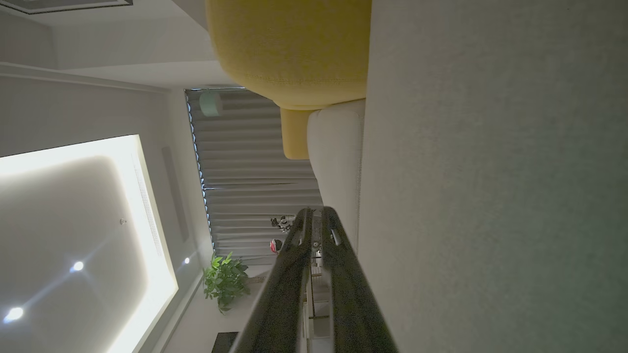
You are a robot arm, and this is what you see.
Question: i need the depth for the spot at 86,266
a: 4.39 m b: 1.43 m c: 3.02 m d: 2.08 m
Answer: d

Question: Could you estimate how far the spot at 171,334 is from the camera?
a: 9.73 m b: 5.48 m c: 3.09 m d: 1.74 m
Answer: c

Question: What's the camera's distance to the spot at 131,158?
a: 2.67 m b: 1.57 m c: 7.76 m d: 4.55 m
Answer: a

Question: Please report the distance between the lens and the spot at 115,132.
a: 1.33 m b: 2.48 m
Answer: b

Question: Depth reading at the spot at 163,242?
a: 3.11 m b: 5.48 m
Answer: a

Question: how much farther is the spot at 246,196 compared to the spot at 55,291
a: 1.56 m b: 2.29 m c: 1.06 m d: 3.37 m
Answer: b

